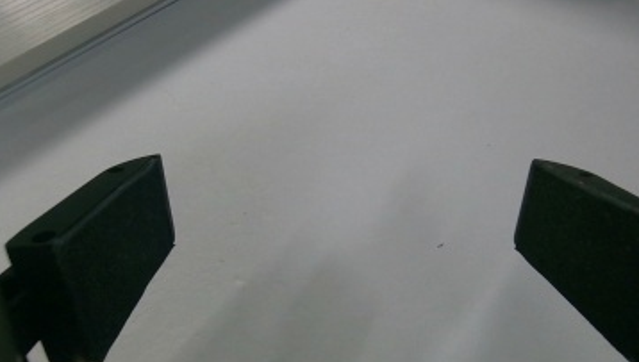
am i right that pixel (445, 223) is further from camera than pixel (97, 122)
Yes or no?
Answer:
no
Which one is less deep in the scene, pixel (373, 172) or pixel (454, 6)? Use a full sentence.
Answer:
Of pixel (373, 172) and pixel (454, 6), the one in front from the camera's view is pixel (373, 172).
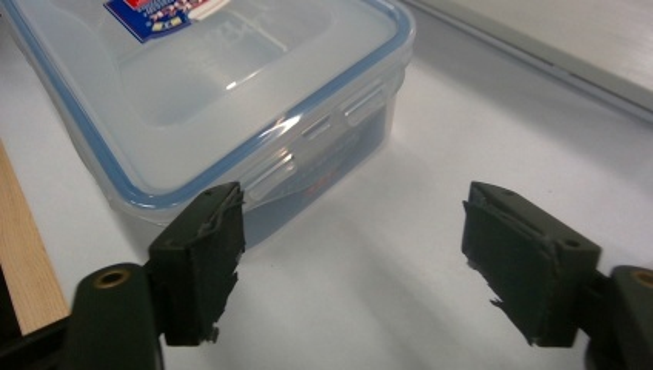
Which one is less deep in the scene, pixel (478, 173) or pixel (455, 25)? Use a full sentence.
Answer:
Of pixel (478, 173) and pixel (455, 25), the one in front from the camera's view is pixel (478, 173).
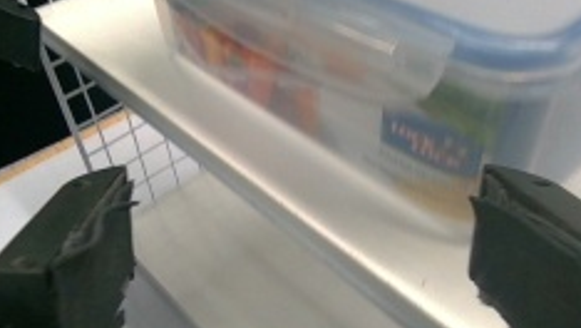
Which one is less deep in the scene, pixel (485, 264) or pixel (460, 242)? Use a full sentence.
Answer:
Of pixel (485, 264) and pixel (460, 242), the one in front from the camera's view is pixel (485, 264).
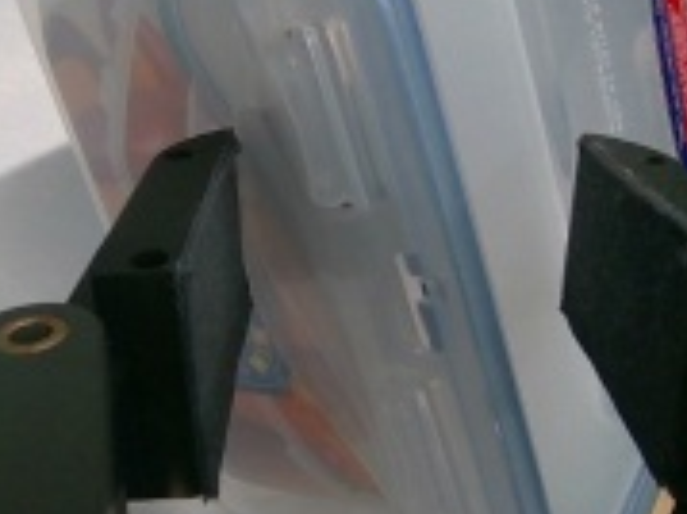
Which one is less deep in the scene, pixel (635, 32) or pixel (255, 67)? Use a full sentence.
Answer:
Of pixel (635, 32) and pixel (255, 67), the one in front from the camera's view is pixel (255, 67).
